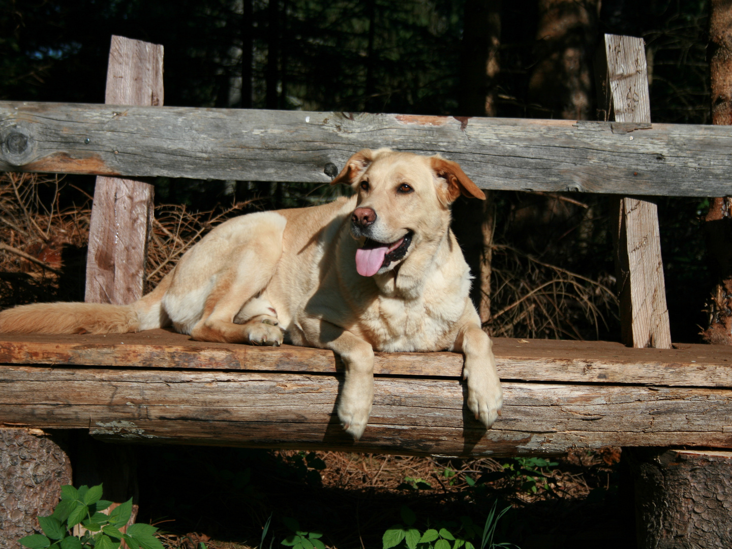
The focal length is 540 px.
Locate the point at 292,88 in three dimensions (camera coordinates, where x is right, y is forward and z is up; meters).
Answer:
(-0.90, 6.52, 2.27)

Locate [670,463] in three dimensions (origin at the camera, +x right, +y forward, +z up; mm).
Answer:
(1321, 2342, -819)

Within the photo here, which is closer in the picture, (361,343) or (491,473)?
(361,343)

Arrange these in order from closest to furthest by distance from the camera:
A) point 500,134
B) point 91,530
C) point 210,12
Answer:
1. point 91,530
2. point 500,134
3. point 210,12

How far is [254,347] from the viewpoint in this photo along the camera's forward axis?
2.34 meters

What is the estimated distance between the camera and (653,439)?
2309 millimetres

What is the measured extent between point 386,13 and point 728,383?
569 centimetres

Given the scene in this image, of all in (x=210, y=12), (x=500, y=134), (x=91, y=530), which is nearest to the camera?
(x=91, y=530)

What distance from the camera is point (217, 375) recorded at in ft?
7.38

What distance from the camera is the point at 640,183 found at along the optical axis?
287 centimetres

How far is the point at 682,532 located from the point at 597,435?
1.87ft

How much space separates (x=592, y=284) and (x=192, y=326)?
3.49 meters

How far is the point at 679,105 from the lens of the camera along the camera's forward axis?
5788 millimetres

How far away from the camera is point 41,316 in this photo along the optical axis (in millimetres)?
2560

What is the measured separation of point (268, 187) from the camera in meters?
5.80

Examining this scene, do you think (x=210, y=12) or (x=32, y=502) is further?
(x=210, y=12)

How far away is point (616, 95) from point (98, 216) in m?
2.91

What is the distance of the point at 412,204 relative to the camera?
8.10 feet

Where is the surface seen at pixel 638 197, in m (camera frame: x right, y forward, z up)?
(1.47, 2.91, 0.41)

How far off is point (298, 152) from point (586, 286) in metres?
3.21

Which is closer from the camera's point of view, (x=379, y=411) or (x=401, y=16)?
(x=379, y=411)

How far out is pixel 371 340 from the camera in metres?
2.51

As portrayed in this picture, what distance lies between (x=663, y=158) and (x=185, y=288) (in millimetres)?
2685
